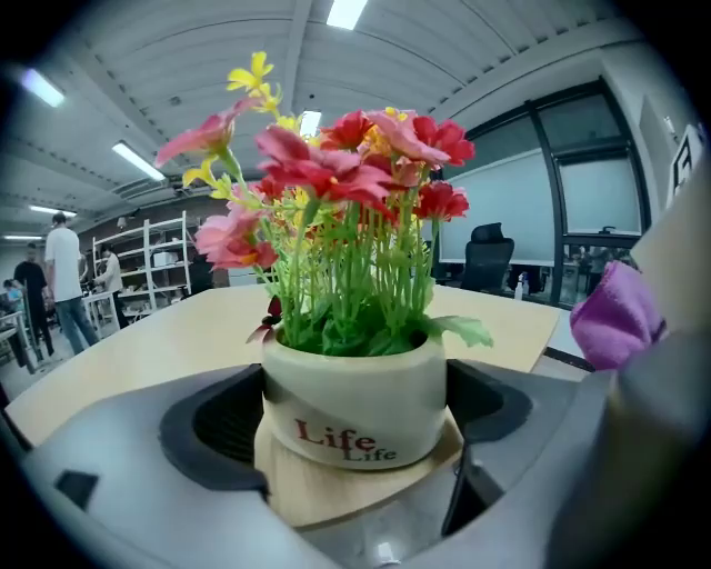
**Question:** Under 2 m from the camera, pixel (x=242, y=171)?
**Answer:** nope

**Question:** What's the camera's distance to pixel (x=458, y=168)? Reply in plain English.
**Answer:** Pixel (x=458, y=168) lies at roughly 2.12 m from the camera.

**Question:** Determine the distance from pixel (x=242, y=171) to pixel (x=458, y=168). Reply in plain English.
**Answer:** Pixel (x=458, y=168) lies at a distance from pixel (x=242, y=171) of about 4.30 m.

